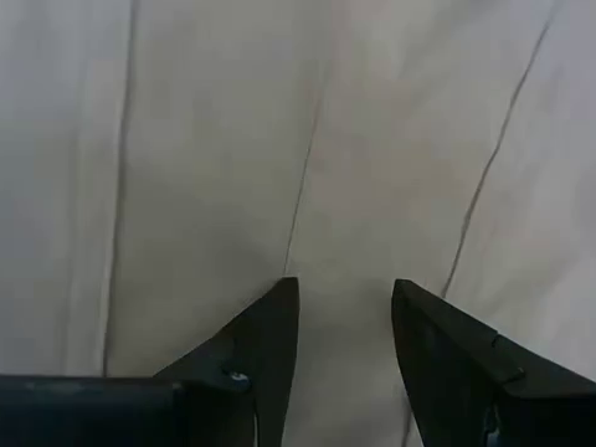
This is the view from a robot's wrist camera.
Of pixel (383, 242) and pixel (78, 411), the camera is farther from pixel (383, 242).
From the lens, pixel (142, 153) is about eleven centimetres away.
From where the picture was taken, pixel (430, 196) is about twelve centimetres away.
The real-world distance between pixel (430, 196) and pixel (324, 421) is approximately seven centimetres.
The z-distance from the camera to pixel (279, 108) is eleven centimetres.
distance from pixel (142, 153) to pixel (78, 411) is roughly eight centimetres
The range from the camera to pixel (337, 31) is eleven centimetres.
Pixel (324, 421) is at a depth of eleven centimetres.
